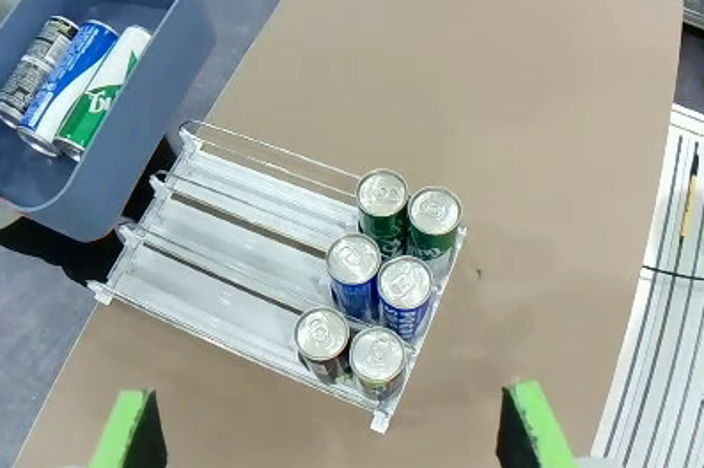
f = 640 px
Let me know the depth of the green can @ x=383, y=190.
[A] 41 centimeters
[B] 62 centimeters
B
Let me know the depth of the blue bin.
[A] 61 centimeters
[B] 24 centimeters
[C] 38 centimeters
A
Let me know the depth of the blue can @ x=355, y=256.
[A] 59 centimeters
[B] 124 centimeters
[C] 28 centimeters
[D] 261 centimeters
A
